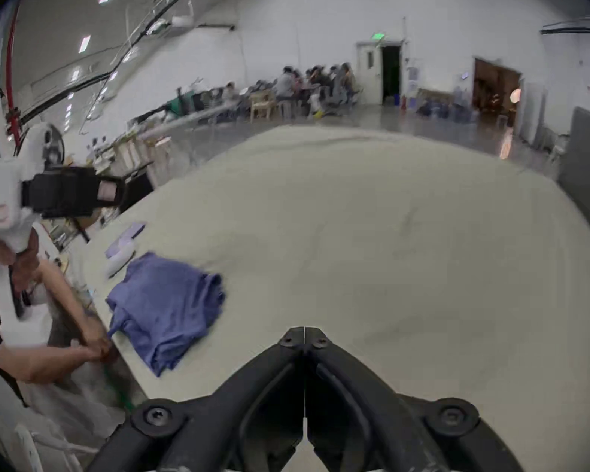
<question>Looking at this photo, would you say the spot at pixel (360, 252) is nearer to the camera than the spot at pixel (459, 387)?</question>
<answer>nope</answer>
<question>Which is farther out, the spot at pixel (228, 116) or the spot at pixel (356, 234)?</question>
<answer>spot at pixel (228, 116)</answer>
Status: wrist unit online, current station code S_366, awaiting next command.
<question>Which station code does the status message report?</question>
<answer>The reported station code is S_366.</answer>
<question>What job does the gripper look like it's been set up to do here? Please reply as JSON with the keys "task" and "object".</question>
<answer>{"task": "handling or folding cloth on a table", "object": "blue-purple fabric"}</answer>
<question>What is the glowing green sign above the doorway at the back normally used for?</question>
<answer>Marking an emergency exit</answer>
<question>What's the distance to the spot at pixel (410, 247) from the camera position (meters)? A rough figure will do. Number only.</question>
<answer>0.40</answer>
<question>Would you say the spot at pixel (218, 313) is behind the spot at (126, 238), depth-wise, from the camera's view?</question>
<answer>nope</answer>
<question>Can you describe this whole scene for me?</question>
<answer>A black two-jaw gripper points over a wide surface covered in pale cloth, with a bundle of blue-purple fabric lying toward the left. A person's arms and some white and black equipment are at the left edge. Behind is a large white-walled hall where a group of people is gathered near an open doorway.</answer>
